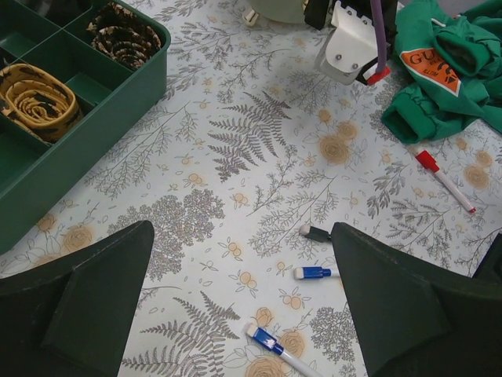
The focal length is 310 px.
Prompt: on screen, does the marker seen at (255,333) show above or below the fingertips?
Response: below

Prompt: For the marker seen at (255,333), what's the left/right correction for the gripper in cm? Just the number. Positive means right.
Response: 1.2

